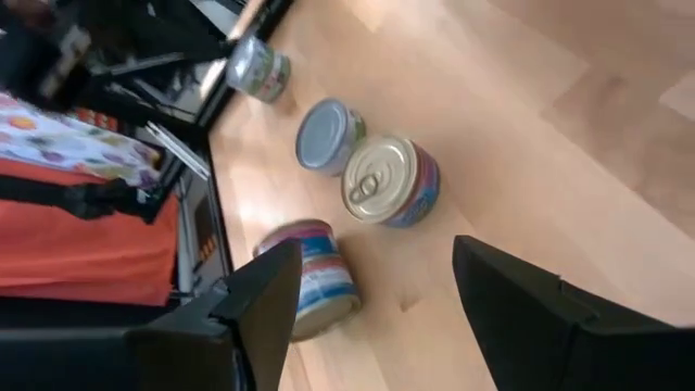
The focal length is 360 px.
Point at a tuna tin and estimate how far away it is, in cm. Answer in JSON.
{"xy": [392, 169], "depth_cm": 29.9}
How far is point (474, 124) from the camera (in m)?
0.31
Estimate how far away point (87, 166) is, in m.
2.45
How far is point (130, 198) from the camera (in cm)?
81.0
